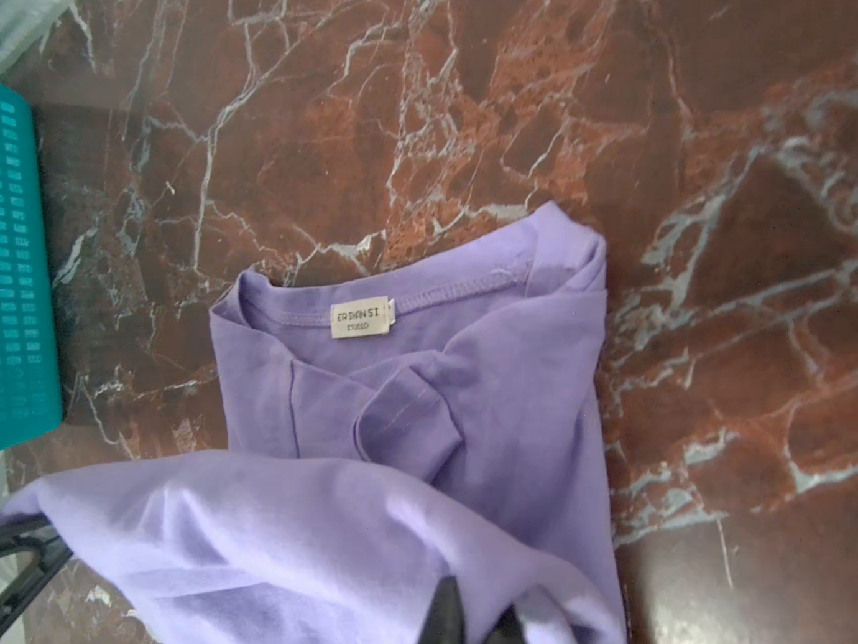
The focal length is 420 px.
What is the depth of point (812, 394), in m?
0.129
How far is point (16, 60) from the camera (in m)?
0.388
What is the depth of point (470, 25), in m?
0.173
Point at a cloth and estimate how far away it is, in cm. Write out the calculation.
Location: (466, 488)
Edge pixels: (48, 516), (604, 463)
Size in pixels = √((604 − 48)² + (516 − 463)²) = 559 px
Actual size ≈ 21.9 cm
Distance from the camera = focal length × actual size ÷ size in pixels = 420 × 21.9 ÷ 559 = 16.5 cm
